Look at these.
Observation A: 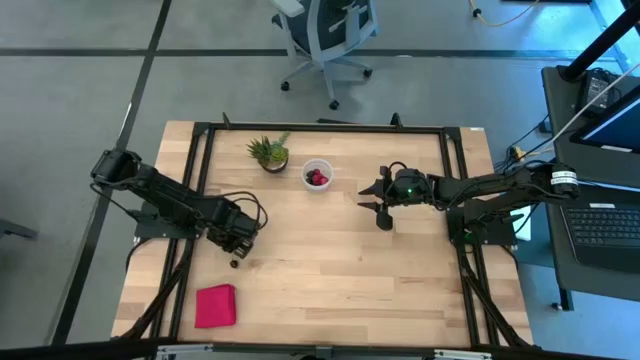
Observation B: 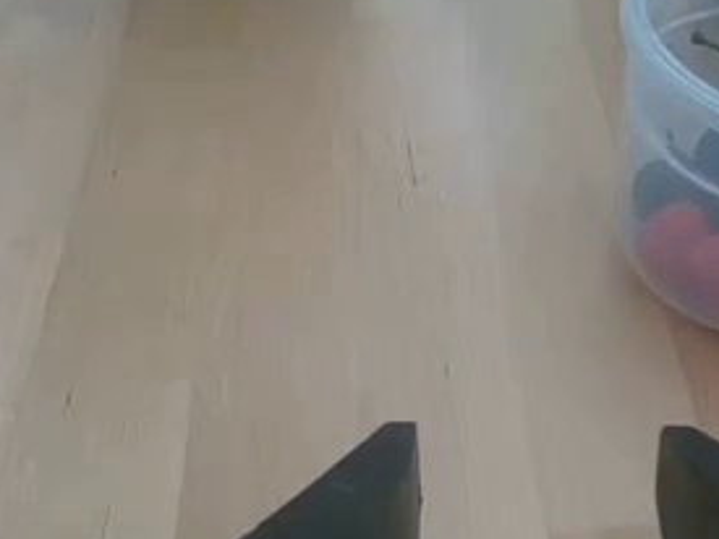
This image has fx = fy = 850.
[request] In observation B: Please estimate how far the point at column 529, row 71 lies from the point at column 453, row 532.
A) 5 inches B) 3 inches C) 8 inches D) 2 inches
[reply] C)
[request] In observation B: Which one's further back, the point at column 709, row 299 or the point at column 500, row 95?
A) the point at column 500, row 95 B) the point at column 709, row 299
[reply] A)
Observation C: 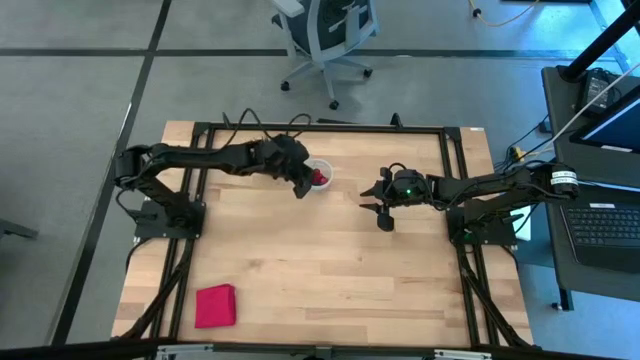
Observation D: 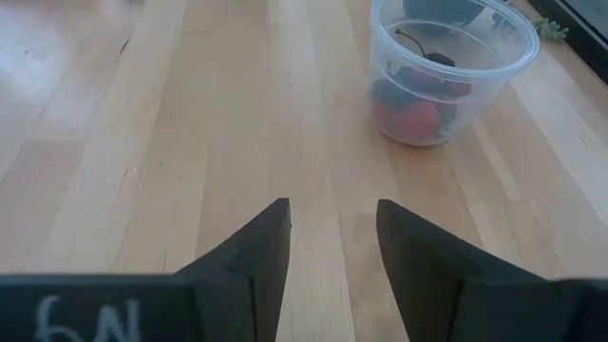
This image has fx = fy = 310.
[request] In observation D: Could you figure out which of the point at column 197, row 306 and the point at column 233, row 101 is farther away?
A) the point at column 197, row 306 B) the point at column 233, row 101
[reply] B)
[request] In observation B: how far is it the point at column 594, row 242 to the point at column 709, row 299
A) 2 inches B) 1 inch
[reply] A)
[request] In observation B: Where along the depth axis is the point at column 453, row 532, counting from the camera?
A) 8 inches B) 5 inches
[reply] A)
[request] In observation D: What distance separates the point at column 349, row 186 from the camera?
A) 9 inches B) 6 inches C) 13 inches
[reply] A)
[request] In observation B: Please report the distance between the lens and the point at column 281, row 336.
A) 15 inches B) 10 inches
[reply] B)
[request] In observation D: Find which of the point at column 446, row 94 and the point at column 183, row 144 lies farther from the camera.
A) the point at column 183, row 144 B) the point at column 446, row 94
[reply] A)
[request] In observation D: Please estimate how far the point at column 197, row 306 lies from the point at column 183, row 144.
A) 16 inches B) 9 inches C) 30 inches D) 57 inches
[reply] B)
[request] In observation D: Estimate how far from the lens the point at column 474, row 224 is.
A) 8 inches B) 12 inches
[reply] A)
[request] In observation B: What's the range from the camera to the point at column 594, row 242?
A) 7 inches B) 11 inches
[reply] B)
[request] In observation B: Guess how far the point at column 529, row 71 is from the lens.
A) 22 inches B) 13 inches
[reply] B)
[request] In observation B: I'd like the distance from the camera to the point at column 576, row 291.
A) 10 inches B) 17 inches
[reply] A)
